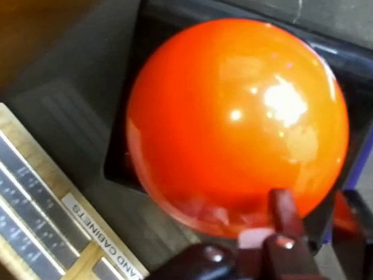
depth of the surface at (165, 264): 12 centimetres
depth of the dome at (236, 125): 17 centimetres
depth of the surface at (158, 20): 22 centimetres
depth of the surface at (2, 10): 21 centimetres
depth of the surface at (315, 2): 27 centimetres
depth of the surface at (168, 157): 18 centimetres
